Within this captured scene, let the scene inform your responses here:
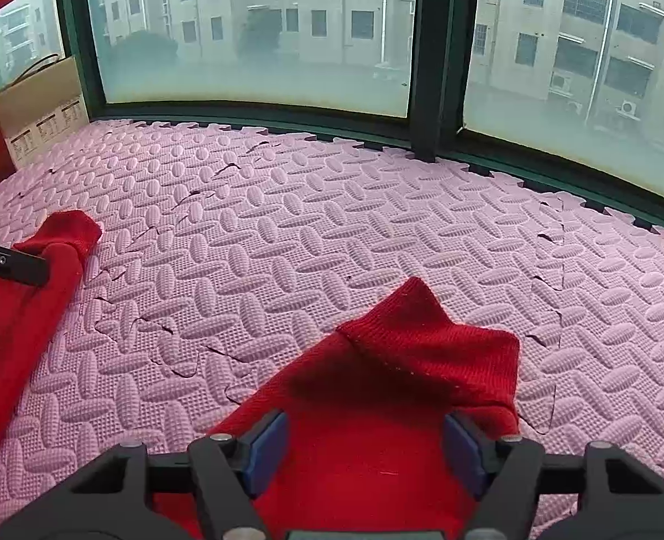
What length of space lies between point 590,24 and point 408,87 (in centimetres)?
20.7

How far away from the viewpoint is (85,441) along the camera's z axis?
0.551 ft

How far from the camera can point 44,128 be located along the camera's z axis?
521mm

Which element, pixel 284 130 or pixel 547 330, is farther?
pixel 284 130

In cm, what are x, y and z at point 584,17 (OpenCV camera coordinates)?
(22.3, -24.5, 27.5)

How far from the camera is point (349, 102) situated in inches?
17.84

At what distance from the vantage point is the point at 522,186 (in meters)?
0.350

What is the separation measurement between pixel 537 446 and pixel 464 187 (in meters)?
0.290

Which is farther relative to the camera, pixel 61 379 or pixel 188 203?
pixel 188 203

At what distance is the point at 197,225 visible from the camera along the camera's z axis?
30.9cm

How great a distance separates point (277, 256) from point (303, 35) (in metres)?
0.308

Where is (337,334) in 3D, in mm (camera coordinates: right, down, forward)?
(2, 28, 178)

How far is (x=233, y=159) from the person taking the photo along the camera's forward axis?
0.398m

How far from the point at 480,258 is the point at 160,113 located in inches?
20.45

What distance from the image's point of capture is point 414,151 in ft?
1.320

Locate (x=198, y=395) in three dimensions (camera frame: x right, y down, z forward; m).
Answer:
(-0.068, 0.061, 0.191)

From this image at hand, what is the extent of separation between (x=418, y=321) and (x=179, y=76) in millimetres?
543

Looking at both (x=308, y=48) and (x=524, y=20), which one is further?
(x=308, y=48)

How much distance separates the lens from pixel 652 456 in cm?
14.4

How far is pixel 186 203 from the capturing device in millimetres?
340

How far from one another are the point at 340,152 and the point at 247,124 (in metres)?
0.146

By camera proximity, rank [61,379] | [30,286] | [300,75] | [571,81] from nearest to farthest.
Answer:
[61,379], [30,286], [571,81], [300,75]

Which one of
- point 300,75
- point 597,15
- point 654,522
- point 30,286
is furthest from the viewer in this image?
point 300,75
